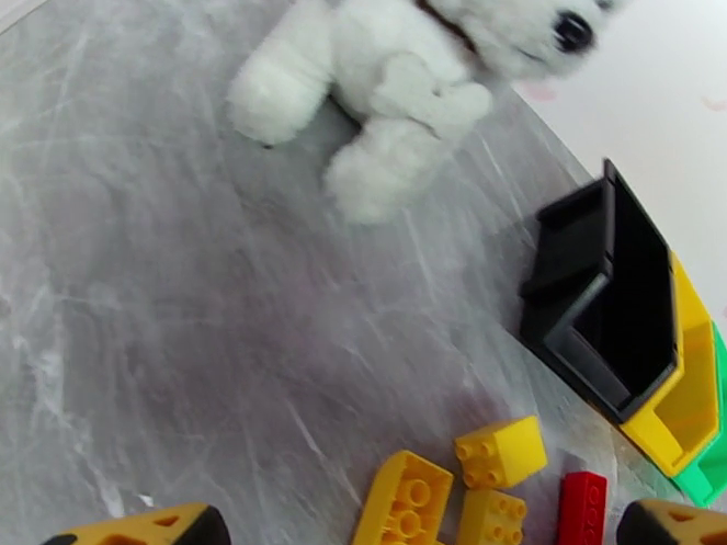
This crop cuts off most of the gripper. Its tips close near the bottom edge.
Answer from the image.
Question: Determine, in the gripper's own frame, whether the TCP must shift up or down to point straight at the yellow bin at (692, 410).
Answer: down

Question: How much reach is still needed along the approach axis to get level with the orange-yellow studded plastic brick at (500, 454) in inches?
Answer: roughly 4 inches

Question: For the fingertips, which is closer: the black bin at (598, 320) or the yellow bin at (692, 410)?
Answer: the black bin

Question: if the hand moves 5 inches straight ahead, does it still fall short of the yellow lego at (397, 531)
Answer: no

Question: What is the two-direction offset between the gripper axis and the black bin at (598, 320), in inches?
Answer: right 6 inches / down 4 inches

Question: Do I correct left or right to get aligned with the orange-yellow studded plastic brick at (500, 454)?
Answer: right

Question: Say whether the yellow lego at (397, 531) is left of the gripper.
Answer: yes

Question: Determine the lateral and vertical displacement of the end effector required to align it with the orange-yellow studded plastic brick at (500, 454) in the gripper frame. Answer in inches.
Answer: right 1 inch, down 4 inches

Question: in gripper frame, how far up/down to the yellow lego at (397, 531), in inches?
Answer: down 4 inches

